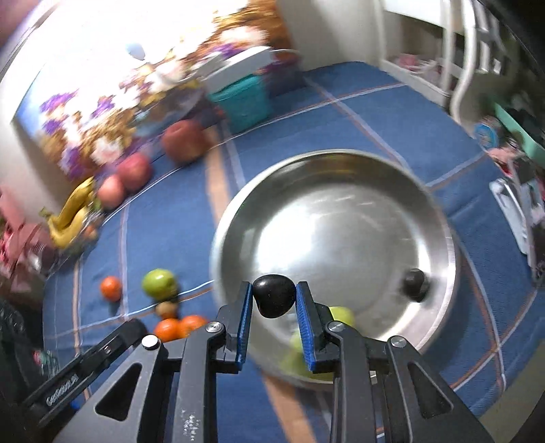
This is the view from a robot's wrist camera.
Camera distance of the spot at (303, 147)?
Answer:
I'd estimate 0.266 m.
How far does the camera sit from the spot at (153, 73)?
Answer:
Around 0.247 m.
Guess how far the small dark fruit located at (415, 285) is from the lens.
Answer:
Looks like 0.148 m.
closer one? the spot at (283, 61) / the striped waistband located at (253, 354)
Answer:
I don't see any striped waistband in this image.
